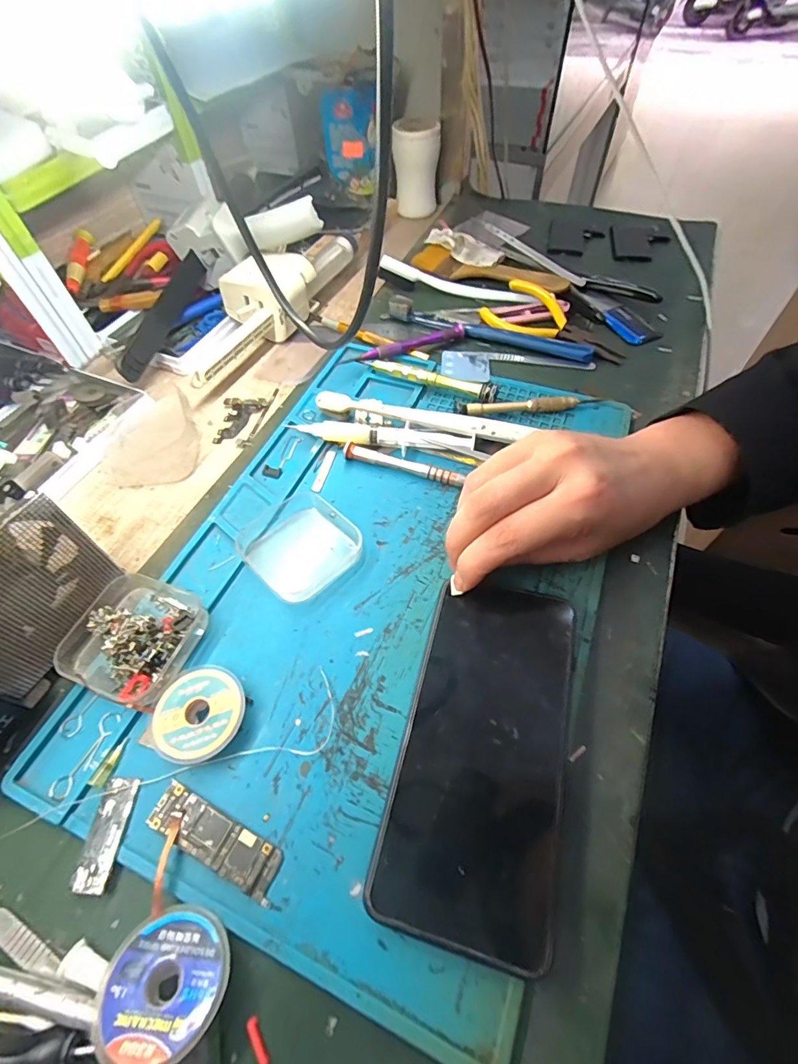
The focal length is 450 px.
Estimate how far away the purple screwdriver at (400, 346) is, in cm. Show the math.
Edge pixels: (350, 359), (464, 329)
Real span parallel to the image plane: about 10.2 cm
Span in the image = sqrt((464 - 350)^2 + (359 - 329)^2) = 118 px
Depth = focal length * real span / span in the image = 450 * 10.2 / 118 = 38.9 cm
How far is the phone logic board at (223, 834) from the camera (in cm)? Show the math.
Edge pixels: (157, 802), (274, 879)
Real span parallel to the image plane: about 6.2 cm
Span in the image = sqrt((274 - 157)^2 + (879 - 802)^2) = 140 px
Depth = focal length * real span / span in the image = 450 * 6.2 / 140 = 19.9 cm
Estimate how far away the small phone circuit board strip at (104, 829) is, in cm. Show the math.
Edge pixels: (128, 778), (84, 895)
Real span parallel to the image plane: about 5.7 cm
Span in the image = sqrt((128 - 84)^2 + (895 - 778)^2) = 125 px
Depth = focal length * real span / span in the image = 450 * 5.7 / 125 = 20.5 cm
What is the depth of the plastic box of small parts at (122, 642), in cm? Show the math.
Edge pixels: (167, 584), (95, 694)
Real span parallel to the image plane: about 7.2 cm
Span in the image = sqrt((167 - 95)^2 + (694 - 584)^2) = 131 px
Depth = focal length * real span / span in the image = 450 * 7.2 / 131 = 24.7 cm
